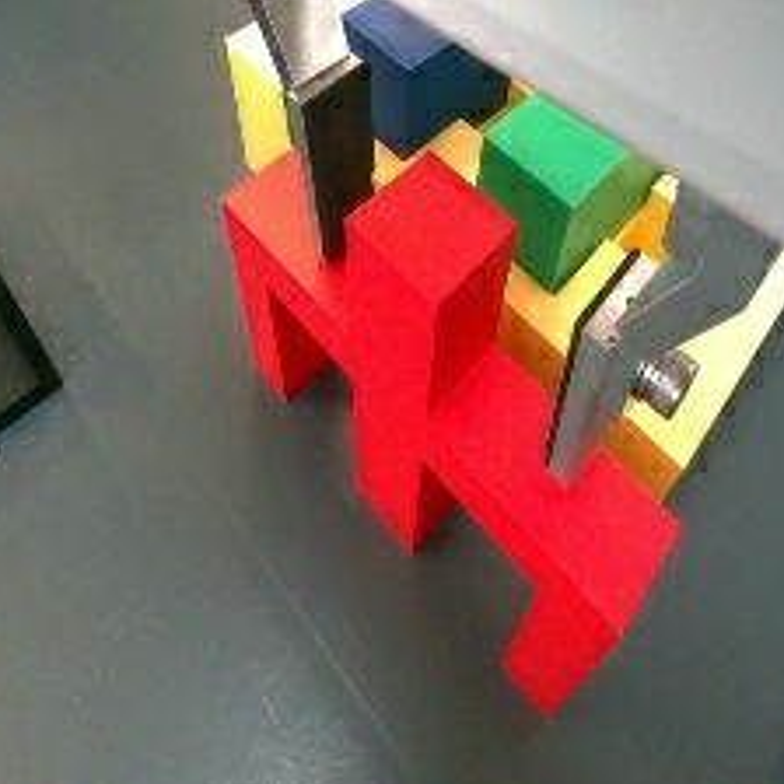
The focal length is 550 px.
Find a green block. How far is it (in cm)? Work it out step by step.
Location: (572, 187)
Opposite edges: (497, 126), (608, 237)
Span in pixels = √((608 − 497)² + (237 − 126)²) = 157 px
True span ≈ 5.1 cm
Depth = focal length × true span / span in pixels = 550 × 5.1 / 157 = 17.9 cm
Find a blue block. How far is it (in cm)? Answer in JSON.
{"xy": [421, 85], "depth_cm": 19.8}
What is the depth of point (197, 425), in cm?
22.1
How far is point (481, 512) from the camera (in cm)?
14.9
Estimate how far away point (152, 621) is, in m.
0.188
